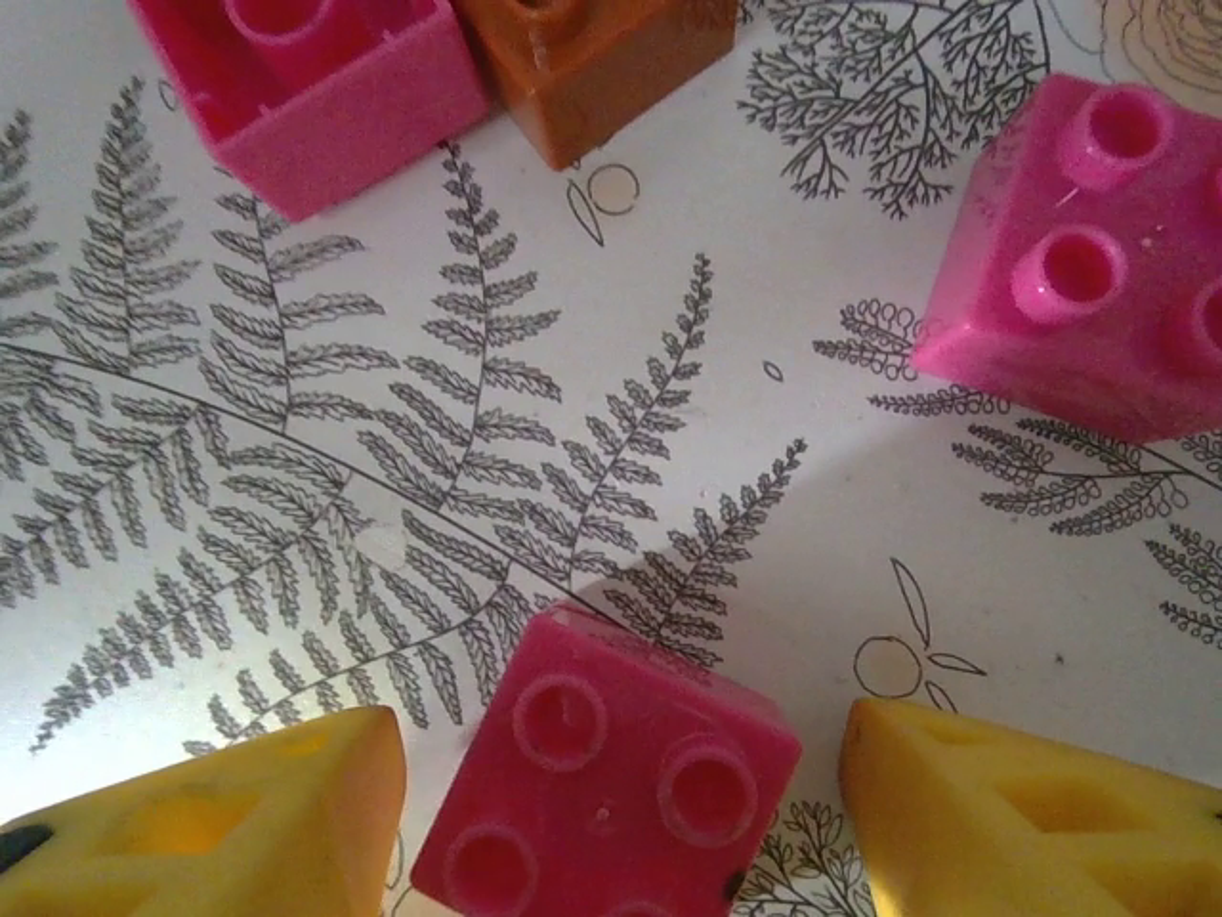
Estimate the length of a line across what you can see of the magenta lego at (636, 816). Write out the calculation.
Real size ≈ 3.1 cm
Opposite edges: (474, 737), (745, 870)
Apparent size = √((745 − 474)² + (870 − 737)²) = 302 px
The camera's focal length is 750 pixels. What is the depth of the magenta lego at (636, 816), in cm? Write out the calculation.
Distance = focal length × real size / apparent size = 750 × 3.1 / 302 = 7.7 cm
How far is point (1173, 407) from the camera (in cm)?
8.0
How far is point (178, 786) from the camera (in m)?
0.070
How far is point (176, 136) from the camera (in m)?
0.108
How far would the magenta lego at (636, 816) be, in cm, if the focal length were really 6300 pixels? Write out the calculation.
Distance = focal length × real size / apparent size = 6300 × 3.1 / 302 = 64.7 cm
